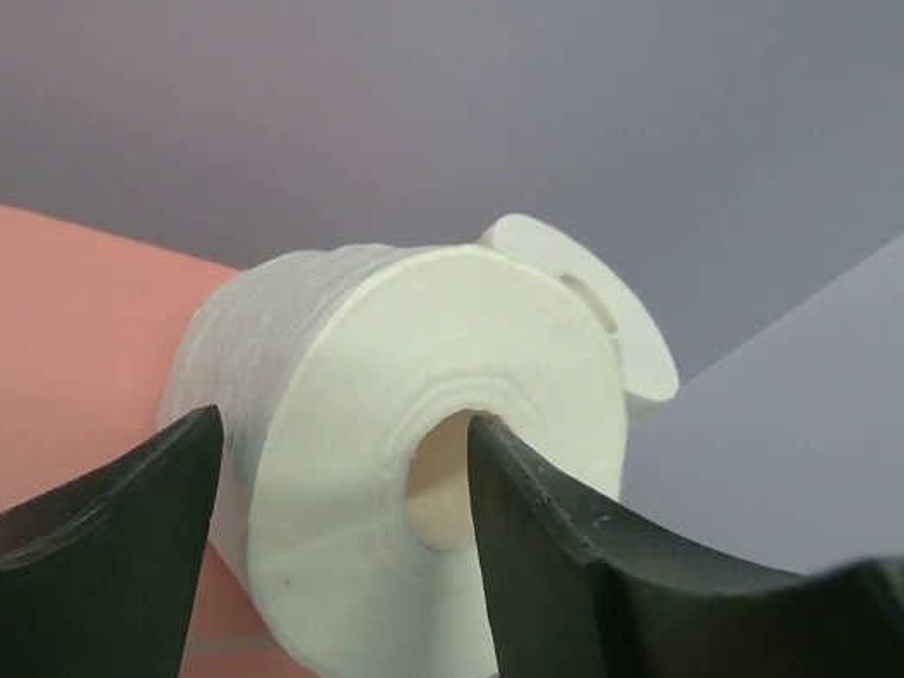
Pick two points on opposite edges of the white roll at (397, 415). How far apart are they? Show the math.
Real span ≈ 9.4 cm
Edge pixels: (262, 614), (507, 256)
Span in pixels = √((507 − 262)² + (614 − 256)²) = 434 px
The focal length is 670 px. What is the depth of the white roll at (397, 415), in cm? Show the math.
Distance from the camera = focal length × real span / span in pixels = 670 × 9.4 / 434 = 14.5 cm
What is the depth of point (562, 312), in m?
0.159
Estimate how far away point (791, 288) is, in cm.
65.9
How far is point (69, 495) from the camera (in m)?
0.095
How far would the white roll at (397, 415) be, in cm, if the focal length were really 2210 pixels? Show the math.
Distance from the camera = focal length × real span / span in pixels = 2210 × 9.4 / 434 = 47.9 cm
